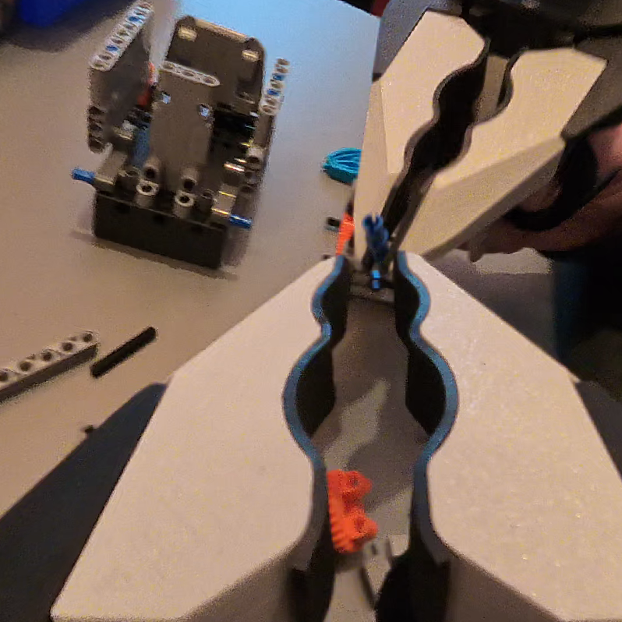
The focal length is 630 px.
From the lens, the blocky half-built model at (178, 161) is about 28.5 cm away.
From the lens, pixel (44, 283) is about 27.4 cm away.
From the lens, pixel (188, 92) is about 26.1 cm away.
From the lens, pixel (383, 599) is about 21.2 cm away.
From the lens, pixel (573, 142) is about 17.7 cm away.
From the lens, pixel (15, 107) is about 34.7 cm away.
